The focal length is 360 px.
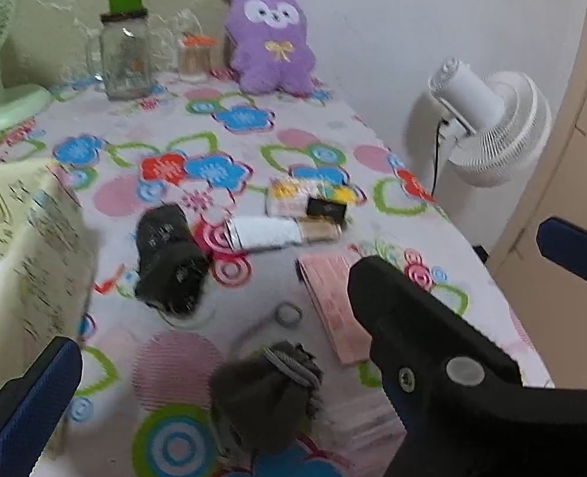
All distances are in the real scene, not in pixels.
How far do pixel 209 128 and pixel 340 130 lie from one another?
0.176 m

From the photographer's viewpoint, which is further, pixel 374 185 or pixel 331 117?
pixel 331 117

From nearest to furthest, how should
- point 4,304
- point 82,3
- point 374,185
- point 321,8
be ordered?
point 4,304 → point 374,185 → point 82,3 → point 321,8

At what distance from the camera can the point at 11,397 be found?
6.3 centimetres

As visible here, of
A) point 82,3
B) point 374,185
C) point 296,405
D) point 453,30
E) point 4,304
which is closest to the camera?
point 4,304

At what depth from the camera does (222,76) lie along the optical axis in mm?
594

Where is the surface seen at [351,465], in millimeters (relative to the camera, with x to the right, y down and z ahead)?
(38, 127, 176)

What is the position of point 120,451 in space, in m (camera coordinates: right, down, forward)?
(-0.090, 0.119, 0.158)

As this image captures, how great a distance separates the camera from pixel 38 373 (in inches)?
2.94

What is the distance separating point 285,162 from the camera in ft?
1.294

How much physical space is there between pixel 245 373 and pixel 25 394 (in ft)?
0.398

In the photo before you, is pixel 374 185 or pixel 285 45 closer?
pixel 374 185

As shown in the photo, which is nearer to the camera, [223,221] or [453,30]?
[223,221]

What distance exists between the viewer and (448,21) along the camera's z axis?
68.6 centimetres

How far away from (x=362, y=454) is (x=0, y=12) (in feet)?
1.928

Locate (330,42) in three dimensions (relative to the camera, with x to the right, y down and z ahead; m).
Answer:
(0.090, -0.396, 0.660)

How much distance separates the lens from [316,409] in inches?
6.84

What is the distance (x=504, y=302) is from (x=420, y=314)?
0.904 feet

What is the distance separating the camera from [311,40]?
0.647m

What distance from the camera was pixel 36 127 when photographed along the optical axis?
1.330 feet

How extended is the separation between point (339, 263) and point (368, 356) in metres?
0.080

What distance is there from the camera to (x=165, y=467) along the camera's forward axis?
0.519 ft

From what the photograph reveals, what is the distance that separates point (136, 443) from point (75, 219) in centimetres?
14.5
